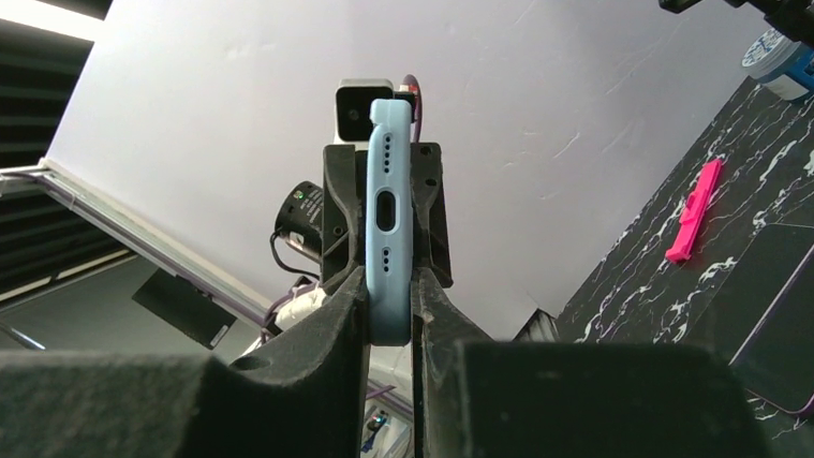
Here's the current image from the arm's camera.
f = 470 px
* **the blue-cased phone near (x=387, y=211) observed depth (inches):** 5
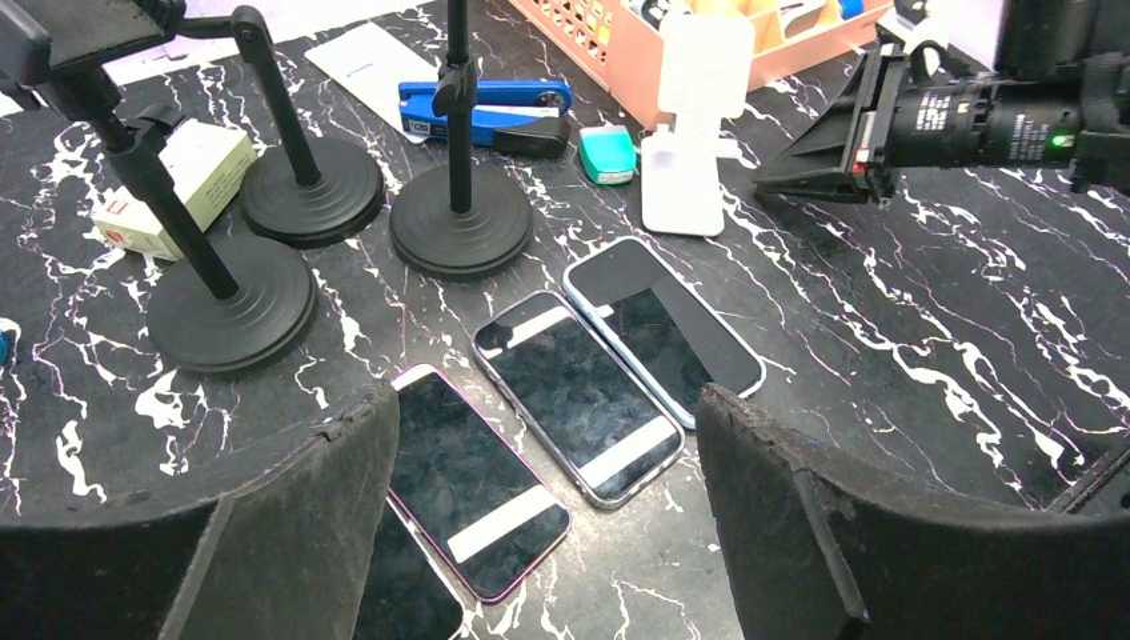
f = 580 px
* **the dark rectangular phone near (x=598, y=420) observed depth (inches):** 15
